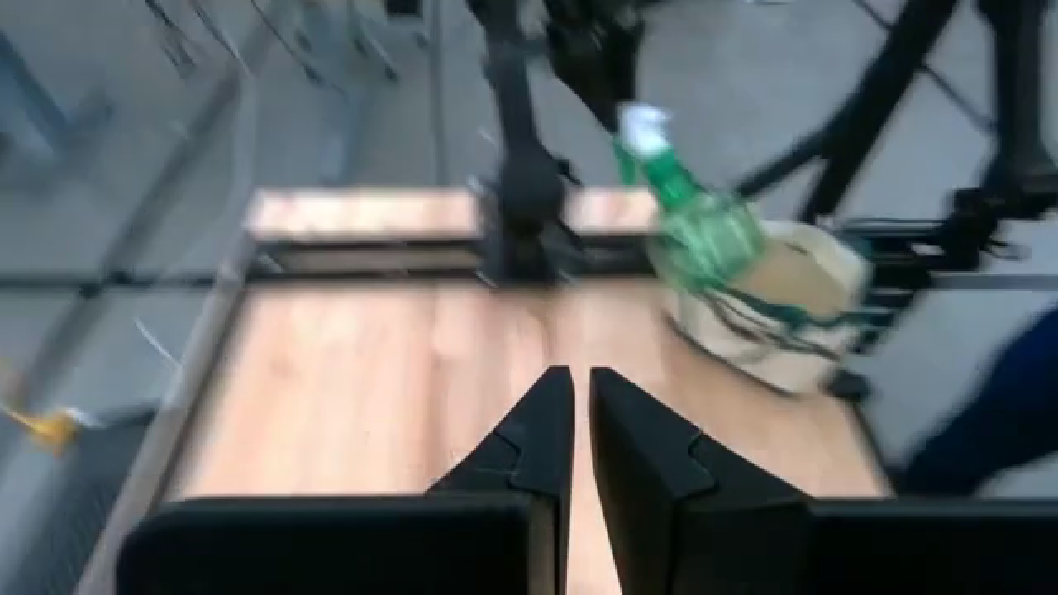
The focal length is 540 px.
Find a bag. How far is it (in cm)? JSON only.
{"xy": [769, 316], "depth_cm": 52.4}
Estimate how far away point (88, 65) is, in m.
2.689
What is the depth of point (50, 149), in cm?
220.2
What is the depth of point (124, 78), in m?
2.622
